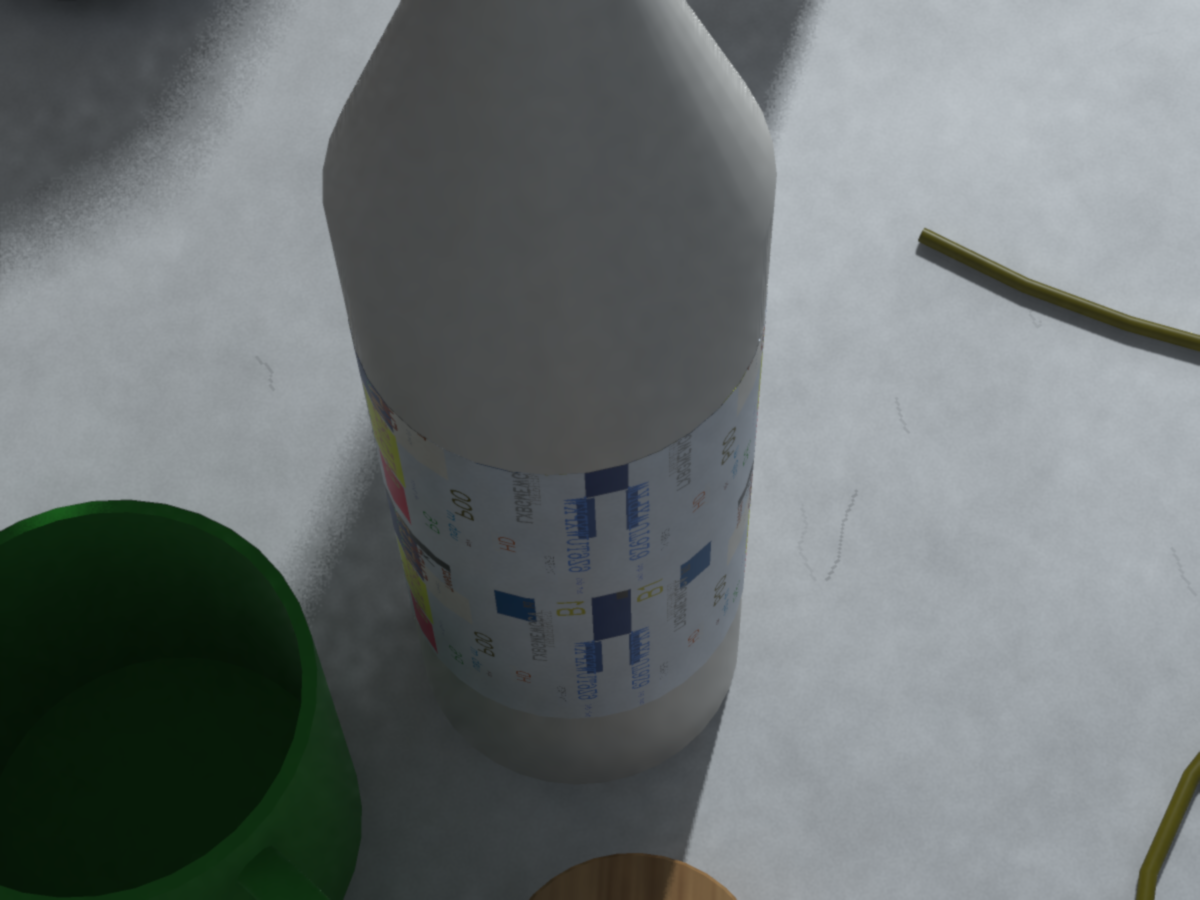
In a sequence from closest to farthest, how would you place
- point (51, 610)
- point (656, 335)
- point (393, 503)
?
point (656, 335)
point (393, 503)
point (51, 610)

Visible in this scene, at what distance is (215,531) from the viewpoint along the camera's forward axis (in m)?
0.46

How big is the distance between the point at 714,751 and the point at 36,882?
0.16 metres

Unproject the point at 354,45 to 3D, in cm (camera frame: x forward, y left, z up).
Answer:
(62.4, 6.9, 11.3)

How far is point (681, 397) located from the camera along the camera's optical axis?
376 millimetres

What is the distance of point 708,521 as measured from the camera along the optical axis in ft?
1.40

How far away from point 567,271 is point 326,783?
0.531 ft

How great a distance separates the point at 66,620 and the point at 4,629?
0.056ft

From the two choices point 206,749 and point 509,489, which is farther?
point 206,749

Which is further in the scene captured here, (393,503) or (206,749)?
(206,749)

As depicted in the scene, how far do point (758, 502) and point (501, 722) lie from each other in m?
0.10

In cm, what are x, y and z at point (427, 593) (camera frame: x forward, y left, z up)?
(45.8, 3.5, -3.0)

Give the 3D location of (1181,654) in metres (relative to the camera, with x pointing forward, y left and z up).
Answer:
(0.529, -0.138, -0.049)

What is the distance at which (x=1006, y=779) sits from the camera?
0.52m

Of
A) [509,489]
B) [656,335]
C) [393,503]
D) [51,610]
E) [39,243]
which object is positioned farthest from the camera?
[39,243]

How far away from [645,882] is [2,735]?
5.99 inches

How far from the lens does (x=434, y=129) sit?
0.33 m

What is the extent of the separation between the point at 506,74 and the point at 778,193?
28.1 cm

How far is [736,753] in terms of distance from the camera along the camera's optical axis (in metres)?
0.52

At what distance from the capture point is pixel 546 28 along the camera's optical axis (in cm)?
31.6

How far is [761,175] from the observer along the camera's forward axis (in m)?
0.36

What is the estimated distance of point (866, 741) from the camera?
520 mm

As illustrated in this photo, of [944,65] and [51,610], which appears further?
[944,65]
